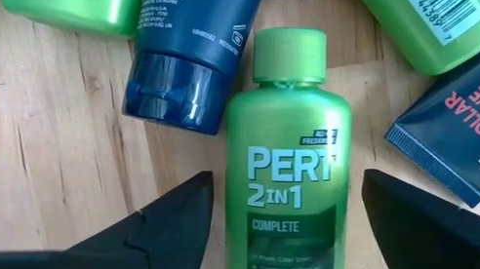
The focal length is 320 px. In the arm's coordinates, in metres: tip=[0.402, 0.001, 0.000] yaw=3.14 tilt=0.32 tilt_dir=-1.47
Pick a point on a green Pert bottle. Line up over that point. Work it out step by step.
Green Pert bottle: at (289, 118)
Spot straight below the gripper: (294, 180)
Gap right in the image ≈ -0.003 m
Gap up in the image ≈ 0.022 m
Image right, in the arm's axes = (cos(yaw), sin(yaw)) = (cos(3.14), sin(3.14)) = (-1.000, 0.002)
Image up, in the arm's axes = (-sin(yaw), cos(yaw)) = (-0.002, -1.000)
Move = gap right · image right + gap up · image up = -0.003 · (-1.000, 0.002) + 0.022 · (-0.002, -1.000) = (0.003, -0.022) m
Target = tip + move = (0.402, 0.001) + (0.003, -0.022) = (0.405, -0.021) m
Distance to move = √(0.003² + (-0.022)²) = 0.022 m
Lined up to begin with (within 0.02 m)? 0.022 ≥ 0.02, so no
